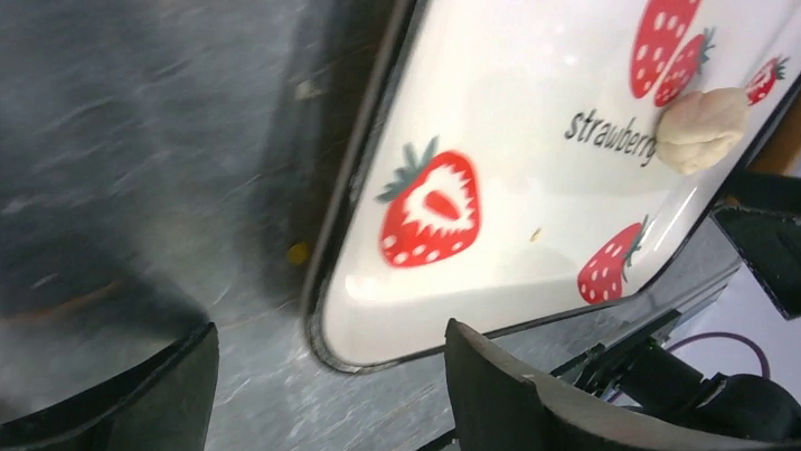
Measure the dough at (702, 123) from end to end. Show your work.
Actual span ≈ 3.9 cm
Opposite edges: (700, 92), (705, 168)
Span in pixels = √((705 − 700)² + (168 − 92)²) = 76 px
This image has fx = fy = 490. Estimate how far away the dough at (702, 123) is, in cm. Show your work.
Depth = focal length × actual span ÷ span in pixels = 490 × 3.9 ÷ 76 = 25.1 cm
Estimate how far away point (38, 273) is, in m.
0.11
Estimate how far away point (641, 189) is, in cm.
28.8
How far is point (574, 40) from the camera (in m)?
0.17
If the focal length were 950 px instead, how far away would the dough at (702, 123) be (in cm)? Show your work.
Depth = focal length × actual span ÷ span in pixels = 950 × 3.9 ÷ 76 = 48.8 cm
